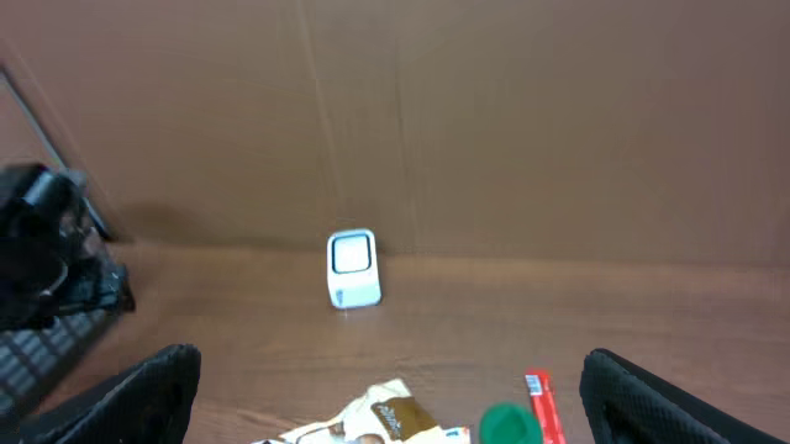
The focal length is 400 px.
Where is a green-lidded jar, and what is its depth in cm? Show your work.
Location: (509, 424)
Opposite edges: (482, 423), (538, 423)
Size in the image = 538 - 482 = 56 px
Physical size: about 5.9 cm
Depth = focal length * physical size / size in the image = 400 * 5.9 / 56 = 42.1 cm
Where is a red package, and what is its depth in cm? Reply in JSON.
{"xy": [538, 381], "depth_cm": 55.8}
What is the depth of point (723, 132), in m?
0.575
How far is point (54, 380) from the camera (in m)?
0.638
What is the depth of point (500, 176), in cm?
69.7
